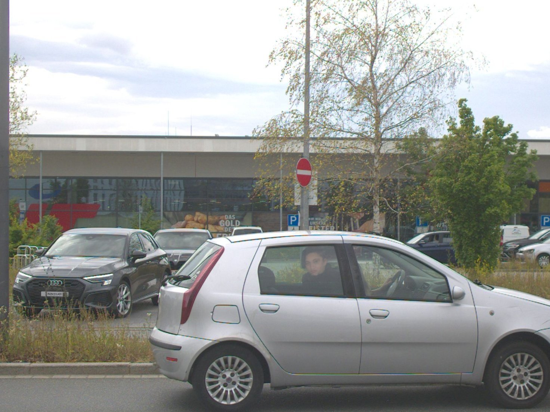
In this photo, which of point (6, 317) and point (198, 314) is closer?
point (198, 314)

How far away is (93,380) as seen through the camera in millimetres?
12224

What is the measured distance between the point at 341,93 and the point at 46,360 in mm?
17416

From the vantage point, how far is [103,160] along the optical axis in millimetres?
72393

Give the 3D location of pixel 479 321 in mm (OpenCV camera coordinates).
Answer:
(1694, 946, 10588)

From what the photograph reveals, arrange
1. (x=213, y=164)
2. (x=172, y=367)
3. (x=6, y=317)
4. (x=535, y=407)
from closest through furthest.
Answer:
(x=172, y=367)
(x=535, y=407)
(x=6, y=317)
(x=213, y=164)

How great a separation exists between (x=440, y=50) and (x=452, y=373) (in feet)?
59.1

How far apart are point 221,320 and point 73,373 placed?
2.89 meters

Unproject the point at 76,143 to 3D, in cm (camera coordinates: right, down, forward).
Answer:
(-1054, -332, 6783)

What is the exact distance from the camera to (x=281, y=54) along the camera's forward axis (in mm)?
27916

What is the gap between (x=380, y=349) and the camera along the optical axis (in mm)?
10417

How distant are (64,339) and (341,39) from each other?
16059 millimetres

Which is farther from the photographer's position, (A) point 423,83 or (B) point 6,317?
(A) point 423,83

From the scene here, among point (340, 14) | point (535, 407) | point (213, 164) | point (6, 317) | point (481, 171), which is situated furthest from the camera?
point (213, 164)

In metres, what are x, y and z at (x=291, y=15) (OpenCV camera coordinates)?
(0.37, -4.30, 28.99)

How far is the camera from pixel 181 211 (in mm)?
72681

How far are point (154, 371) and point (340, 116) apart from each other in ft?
62.8

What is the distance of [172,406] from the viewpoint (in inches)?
402

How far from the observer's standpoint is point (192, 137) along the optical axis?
68255 mm

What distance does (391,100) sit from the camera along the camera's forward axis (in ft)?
91.5

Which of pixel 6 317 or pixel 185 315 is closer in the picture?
pixel 185 315

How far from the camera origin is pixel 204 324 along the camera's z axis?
10.2m

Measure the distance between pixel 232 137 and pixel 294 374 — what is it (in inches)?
2294
